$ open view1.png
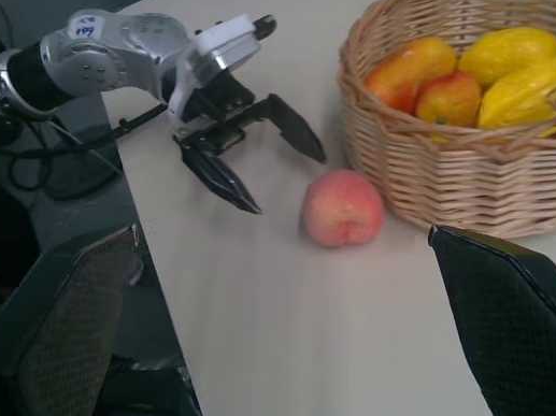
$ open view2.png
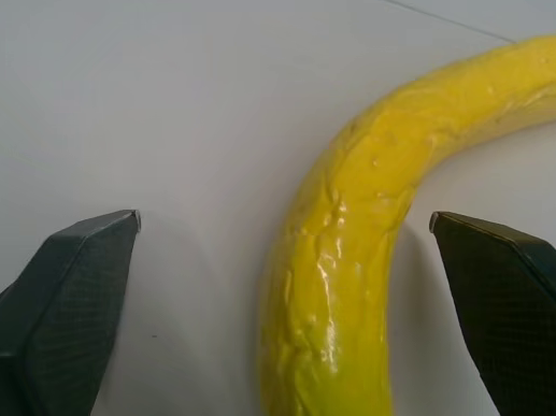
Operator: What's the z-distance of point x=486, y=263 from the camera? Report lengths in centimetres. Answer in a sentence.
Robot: The camera is 7.9 cm from point x=486, y=263.
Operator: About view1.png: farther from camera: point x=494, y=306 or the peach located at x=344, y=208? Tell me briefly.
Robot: Probably the peach located at x=344, y=208.
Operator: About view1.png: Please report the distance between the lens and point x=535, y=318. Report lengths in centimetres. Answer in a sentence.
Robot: Its depth is about 6.8 cm.
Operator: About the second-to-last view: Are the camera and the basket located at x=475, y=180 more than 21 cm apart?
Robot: yep
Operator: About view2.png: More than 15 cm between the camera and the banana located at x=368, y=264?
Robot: nope
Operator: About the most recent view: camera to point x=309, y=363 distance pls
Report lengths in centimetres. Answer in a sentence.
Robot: Its depth is about 6.8 cm.
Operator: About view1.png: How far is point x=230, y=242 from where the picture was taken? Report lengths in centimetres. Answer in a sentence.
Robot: The depth is 35.8 cm.
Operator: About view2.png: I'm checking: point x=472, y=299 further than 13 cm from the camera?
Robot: nope
